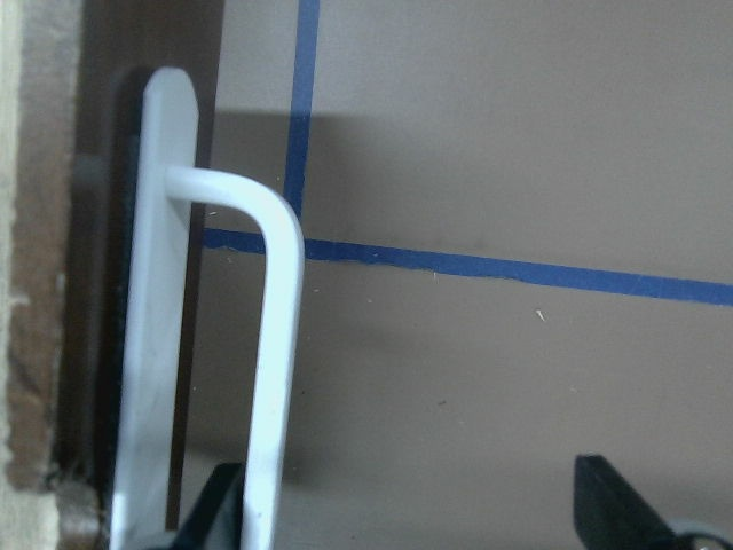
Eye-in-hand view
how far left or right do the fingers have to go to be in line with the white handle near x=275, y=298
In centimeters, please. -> 3.5 cm to the left
